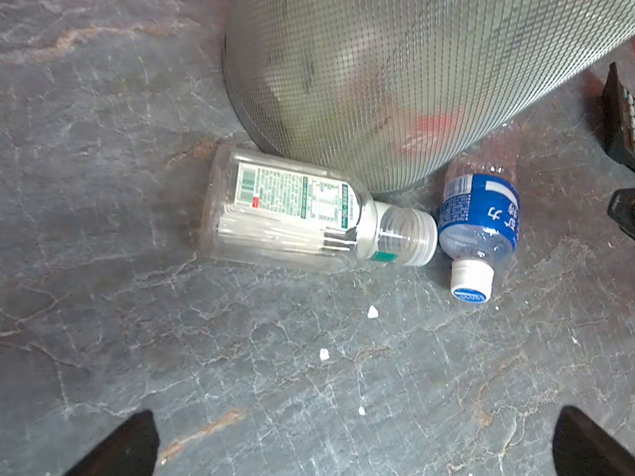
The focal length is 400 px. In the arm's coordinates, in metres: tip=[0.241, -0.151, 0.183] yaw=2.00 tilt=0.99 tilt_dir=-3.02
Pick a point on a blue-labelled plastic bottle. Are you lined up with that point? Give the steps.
Blue-labelled plastic bottle: at (480, 196)
Where the gripper would land if lowered straight down: (224, 424)
Offset right in the picture ≈ 0.167 m
Offset up in the picture ≈ 0.149 m
Picture right, in the arm's axes = (cos(yaw), sin(yaw)) = (cos(2.00), sin(2.00)) = (-0.416, 0.909)
Picture up, in the arm's axes = (-sin(yaw), cos(yaw)) = (-0.909, -0.416)
Move = offset right * picture right + offset up * picture up = 0.167 * (-0.416, 0.909) + 0.149 * (-0.909, -0.416) = (-0.205, 0.090) m
New position = tip + move = (0.241, -0.151) + (-0.205, 0.090) = (0.036, -0.061) m
Distance to move = sqrt((-0.205)^2 + 0.090^2) = 0.224 m
Lined up (within 0.02 m)? 0.224 >= 0.02, so no
